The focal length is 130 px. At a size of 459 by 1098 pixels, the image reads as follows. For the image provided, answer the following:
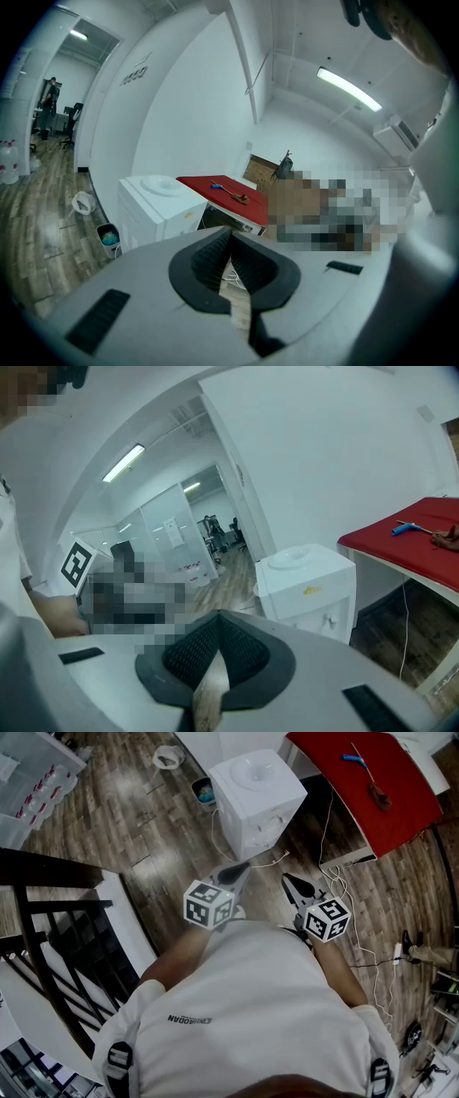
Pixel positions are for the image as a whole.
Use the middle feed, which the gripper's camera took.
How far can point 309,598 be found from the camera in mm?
329

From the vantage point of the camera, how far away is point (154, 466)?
2.330m

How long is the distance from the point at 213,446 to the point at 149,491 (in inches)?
67.66

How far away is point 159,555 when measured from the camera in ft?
9.464

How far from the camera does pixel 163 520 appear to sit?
8.782 feet

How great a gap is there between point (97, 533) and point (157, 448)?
263.6 cm

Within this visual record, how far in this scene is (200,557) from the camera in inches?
111.32

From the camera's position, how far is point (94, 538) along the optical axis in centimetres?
239.5

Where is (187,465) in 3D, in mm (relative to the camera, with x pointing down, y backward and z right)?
(-1721, -2342, -847)

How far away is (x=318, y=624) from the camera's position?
0.382 meters

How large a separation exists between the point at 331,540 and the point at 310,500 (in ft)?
0.864

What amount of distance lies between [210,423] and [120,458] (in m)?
1.899

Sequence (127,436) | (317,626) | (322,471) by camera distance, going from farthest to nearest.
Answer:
(127,436) > (322,471) > (317,626)

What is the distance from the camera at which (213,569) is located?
2.903 metres

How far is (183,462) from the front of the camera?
2.321 meters

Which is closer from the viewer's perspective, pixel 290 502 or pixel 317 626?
pixel 317 626

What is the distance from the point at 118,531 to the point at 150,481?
66.35 inches

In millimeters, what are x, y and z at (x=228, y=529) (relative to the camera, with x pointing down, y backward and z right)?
(-541, -3600, -9)

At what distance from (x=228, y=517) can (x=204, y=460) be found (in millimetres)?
1525

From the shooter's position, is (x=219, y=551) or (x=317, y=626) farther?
(x=219, y=551)

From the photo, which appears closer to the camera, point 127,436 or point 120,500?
point 127,436

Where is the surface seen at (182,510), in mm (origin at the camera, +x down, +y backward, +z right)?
(-820, -2595, -976)

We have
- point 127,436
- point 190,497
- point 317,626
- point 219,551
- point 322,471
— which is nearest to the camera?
point 317,626
